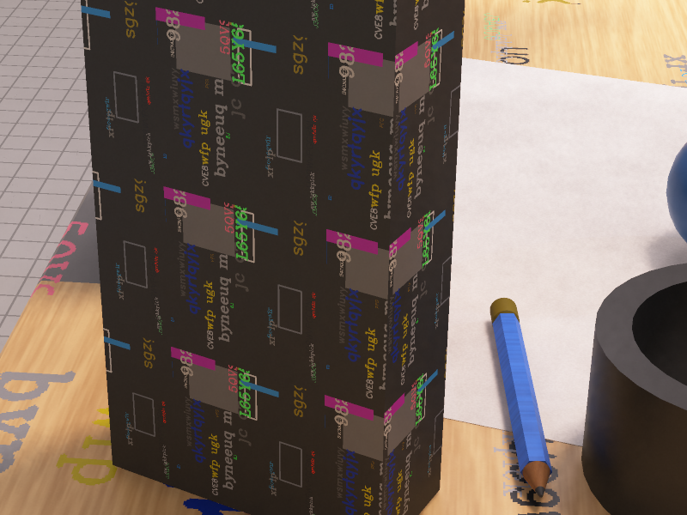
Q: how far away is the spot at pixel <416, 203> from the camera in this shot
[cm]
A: 39.8 cm or so.
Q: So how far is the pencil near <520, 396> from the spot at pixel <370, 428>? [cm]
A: About 9.4 cm, straight-line.
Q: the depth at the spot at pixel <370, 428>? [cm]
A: Looks like 41.8 cm.
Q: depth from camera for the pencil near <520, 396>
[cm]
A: The camera is 49.7 cm from the pencil near <520, 396>.
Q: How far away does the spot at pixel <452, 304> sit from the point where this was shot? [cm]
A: Around 56.8 cm.
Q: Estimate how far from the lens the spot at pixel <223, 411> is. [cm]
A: The spot at pixel <223, 411> sits about 44.2 cm away.
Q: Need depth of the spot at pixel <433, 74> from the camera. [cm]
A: Roughly 38.8 cm from the viewpoint.
